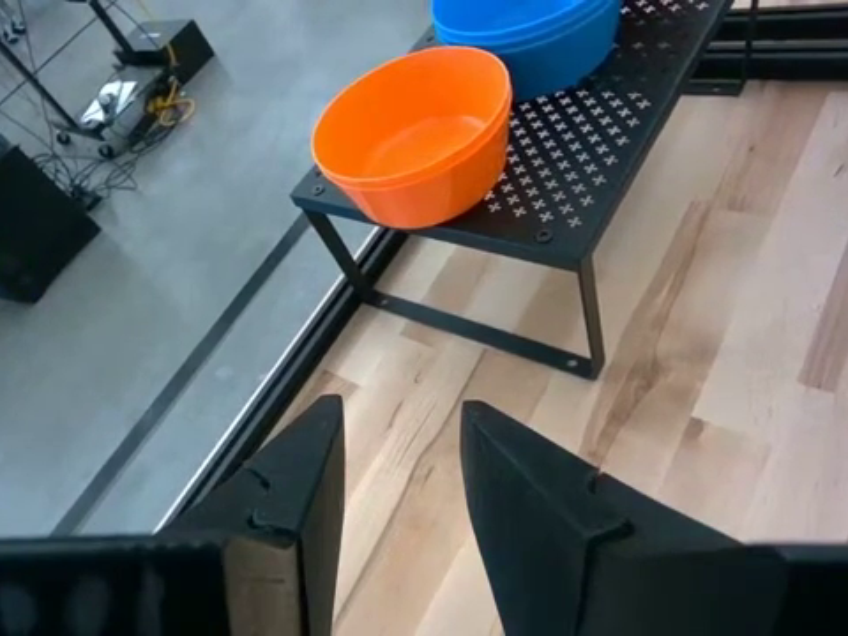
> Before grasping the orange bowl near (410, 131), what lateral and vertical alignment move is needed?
26 mm to the right and 46 mm up
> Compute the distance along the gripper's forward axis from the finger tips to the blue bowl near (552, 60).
282 mm
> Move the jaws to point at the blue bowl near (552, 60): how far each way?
108 mm to the right and 87 mm up
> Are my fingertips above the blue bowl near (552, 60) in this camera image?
no
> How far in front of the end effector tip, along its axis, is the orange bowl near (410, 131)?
305 mm
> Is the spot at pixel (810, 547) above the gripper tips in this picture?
no
